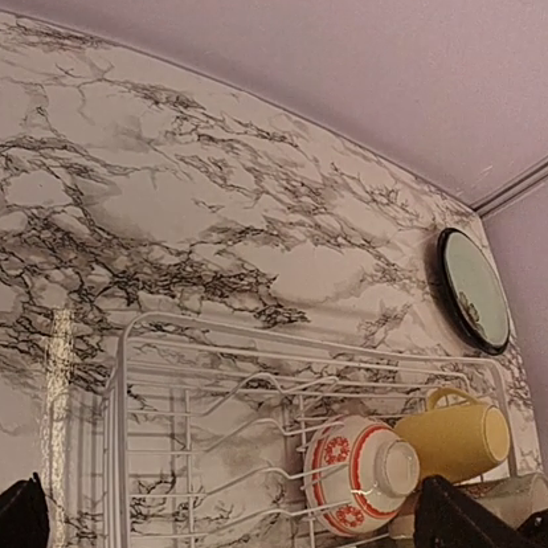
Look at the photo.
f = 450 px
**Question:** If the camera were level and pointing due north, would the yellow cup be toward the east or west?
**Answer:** east

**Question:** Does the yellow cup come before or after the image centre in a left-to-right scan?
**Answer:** after

